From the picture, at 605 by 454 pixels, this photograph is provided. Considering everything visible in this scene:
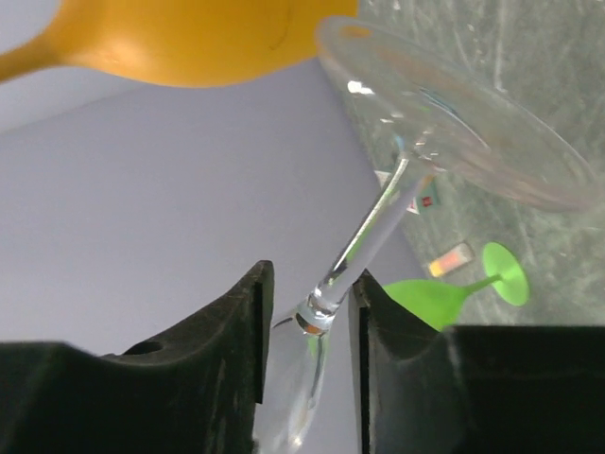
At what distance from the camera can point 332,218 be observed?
0.743 meters

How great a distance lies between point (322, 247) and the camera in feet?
2.387

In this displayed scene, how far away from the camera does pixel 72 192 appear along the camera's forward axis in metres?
0.764

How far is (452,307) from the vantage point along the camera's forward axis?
40.1 cm

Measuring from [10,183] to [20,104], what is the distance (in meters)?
0.141

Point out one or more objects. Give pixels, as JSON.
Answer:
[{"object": "stem", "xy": [367, 237]}]

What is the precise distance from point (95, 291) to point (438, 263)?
56.1 cm

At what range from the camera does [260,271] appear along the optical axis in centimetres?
13.6

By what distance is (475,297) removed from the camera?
0.530 metres

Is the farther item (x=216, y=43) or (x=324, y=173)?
(x=324, y=173)

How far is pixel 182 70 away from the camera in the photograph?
163 mm

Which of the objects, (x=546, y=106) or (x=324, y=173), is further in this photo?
(x=324, y=173)

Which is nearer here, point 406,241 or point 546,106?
point 546,106

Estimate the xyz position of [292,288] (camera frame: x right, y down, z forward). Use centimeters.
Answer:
(-1.6, 10.5, 70.8)

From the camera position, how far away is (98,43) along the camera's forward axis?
0.153m

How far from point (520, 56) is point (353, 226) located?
1.522 ft

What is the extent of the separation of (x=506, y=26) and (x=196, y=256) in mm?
581

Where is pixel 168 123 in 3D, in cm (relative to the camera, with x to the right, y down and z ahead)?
(-25.5, -19.9, 80.4)
